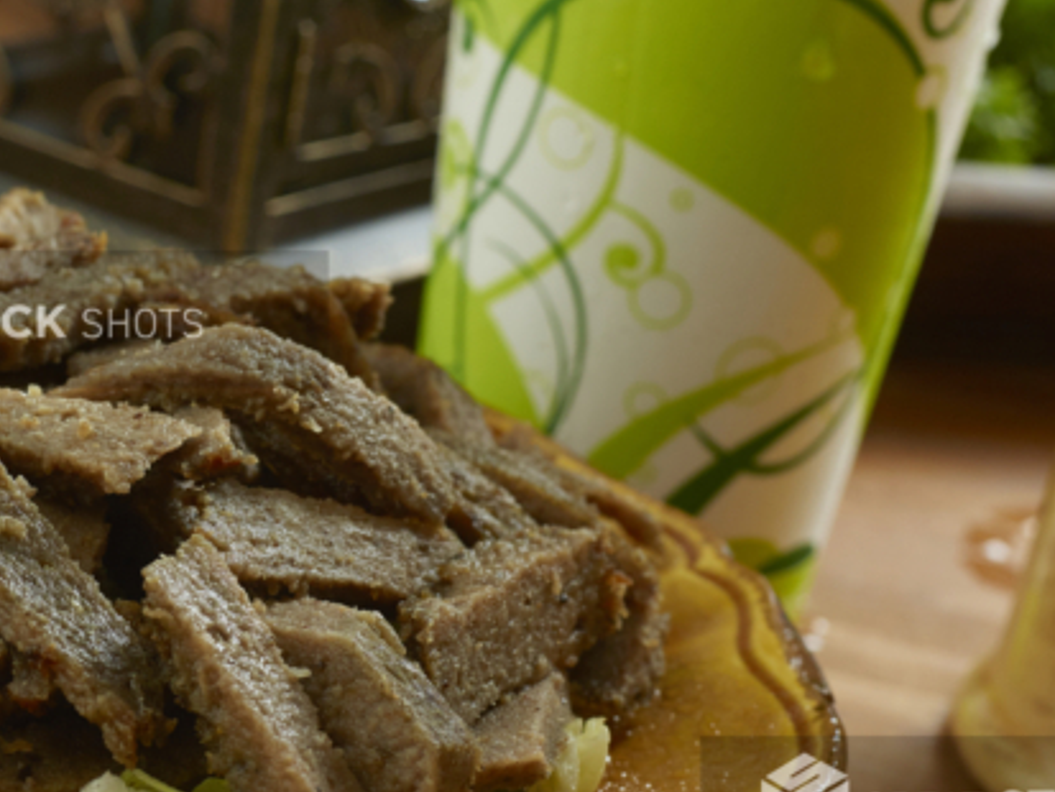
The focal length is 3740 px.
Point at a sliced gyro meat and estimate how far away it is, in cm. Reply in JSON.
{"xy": [305, 422], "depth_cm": 57.3}
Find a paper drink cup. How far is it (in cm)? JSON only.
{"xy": [721, 60], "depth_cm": 62.1}
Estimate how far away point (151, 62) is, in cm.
70.4
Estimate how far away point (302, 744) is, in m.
0.52
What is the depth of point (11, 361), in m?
0.58
